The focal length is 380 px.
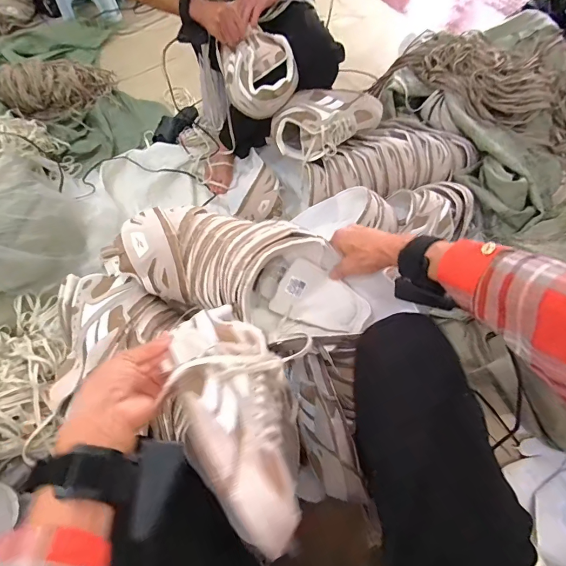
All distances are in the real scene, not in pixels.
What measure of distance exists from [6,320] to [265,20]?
3.231ft

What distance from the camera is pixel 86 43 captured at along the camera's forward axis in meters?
1.64

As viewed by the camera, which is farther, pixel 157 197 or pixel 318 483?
pixel 157 197

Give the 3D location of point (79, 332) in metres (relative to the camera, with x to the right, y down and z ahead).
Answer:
(-0.290, 0.070, 0.544)

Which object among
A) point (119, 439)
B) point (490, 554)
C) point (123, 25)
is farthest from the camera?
point (123, 25)

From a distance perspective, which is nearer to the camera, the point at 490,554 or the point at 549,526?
the point at 490,554

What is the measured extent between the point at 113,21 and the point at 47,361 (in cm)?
165.3

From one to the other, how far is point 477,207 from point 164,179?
2.869 feet

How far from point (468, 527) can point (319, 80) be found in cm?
93.2

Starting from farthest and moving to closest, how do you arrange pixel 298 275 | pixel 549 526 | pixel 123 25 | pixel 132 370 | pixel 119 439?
pixel 123 25
pixel 549 526
pixel 298 275
pixel 132 370
pixel 119 439

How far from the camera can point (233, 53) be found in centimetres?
89.7

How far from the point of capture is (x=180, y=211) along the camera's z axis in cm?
60.5

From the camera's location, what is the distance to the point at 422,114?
109.1 centimetres

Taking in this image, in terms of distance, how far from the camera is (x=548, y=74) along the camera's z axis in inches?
41.53

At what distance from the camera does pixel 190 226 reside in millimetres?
578

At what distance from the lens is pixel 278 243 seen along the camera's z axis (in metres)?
0.50

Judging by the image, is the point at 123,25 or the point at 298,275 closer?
the point at 298,275

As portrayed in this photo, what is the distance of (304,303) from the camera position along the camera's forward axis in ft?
1.77

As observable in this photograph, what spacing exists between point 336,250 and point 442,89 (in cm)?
81.7

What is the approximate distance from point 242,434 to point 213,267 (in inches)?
10.22

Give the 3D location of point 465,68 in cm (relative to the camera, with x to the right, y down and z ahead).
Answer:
(48.6, -57.1, 101.8)

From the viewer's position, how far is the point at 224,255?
53.0cm

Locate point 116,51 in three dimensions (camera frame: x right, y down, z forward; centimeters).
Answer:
(-67.8, -94.4, 155.8)
